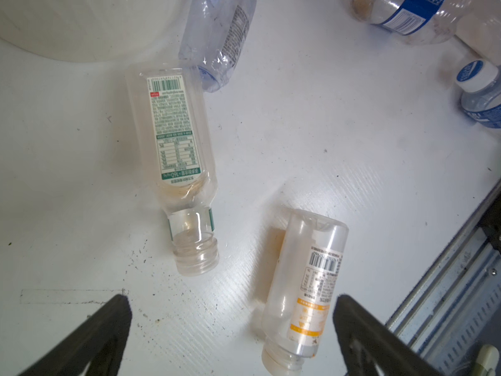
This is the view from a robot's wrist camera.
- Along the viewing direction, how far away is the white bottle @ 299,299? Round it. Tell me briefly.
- 7 inches from the camera.
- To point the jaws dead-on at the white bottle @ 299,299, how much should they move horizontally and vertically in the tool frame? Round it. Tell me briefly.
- Move 2 inches to the right and 3 inches down.
